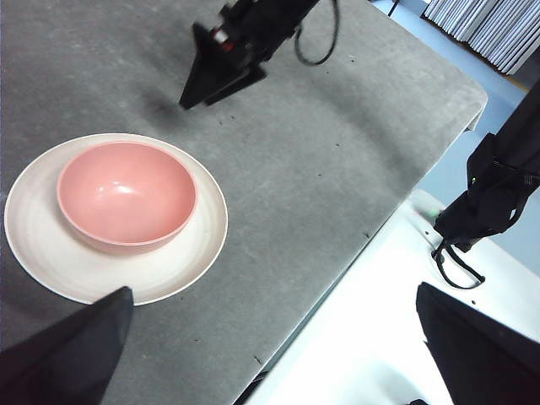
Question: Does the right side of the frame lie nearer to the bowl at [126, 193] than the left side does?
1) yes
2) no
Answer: 2) no

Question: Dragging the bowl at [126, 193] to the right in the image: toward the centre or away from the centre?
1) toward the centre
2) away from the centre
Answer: 1) toward the centre

